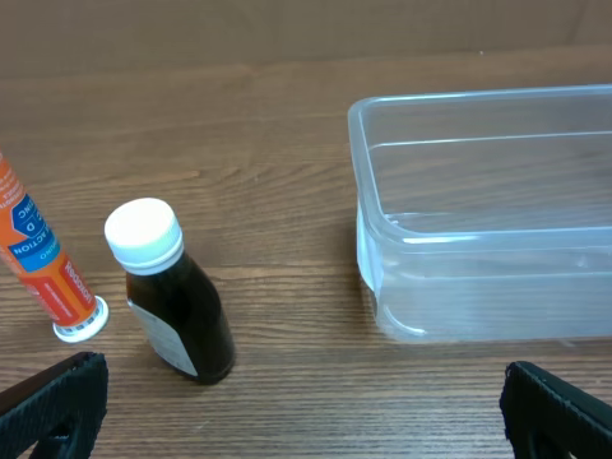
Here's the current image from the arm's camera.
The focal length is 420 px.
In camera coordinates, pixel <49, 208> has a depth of 36.2 cm.
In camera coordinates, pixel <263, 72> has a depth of 54.6 cm.
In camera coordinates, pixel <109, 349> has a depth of 25.6 cm.
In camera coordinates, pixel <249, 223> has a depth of 33.5 cm.
